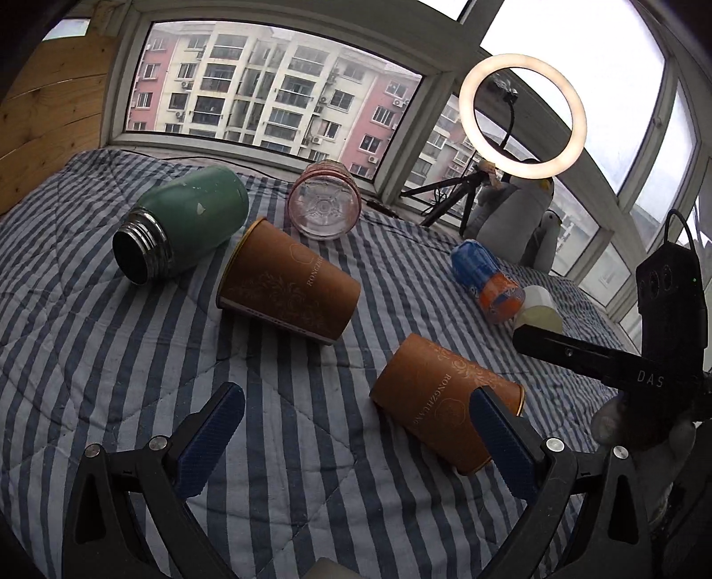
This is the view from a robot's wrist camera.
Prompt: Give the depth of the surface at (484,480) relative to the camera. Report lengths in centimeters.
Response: I'd estimate 15.9 cm.

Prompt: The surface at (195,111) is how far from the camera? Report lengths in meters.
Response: Roughly 0.402 m from the viewpoint.

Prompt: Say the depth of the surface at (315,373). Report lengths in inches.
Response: Looks like 7.2 in.

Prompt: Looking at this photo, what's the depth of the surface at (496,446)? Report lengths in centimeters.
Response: I'd estimate 8.1 cm.

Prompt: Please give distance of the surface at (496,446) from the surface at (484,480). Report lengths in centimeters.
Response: Around 12.1 cm.

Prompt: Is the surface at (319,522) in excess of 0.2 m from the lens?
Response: nope

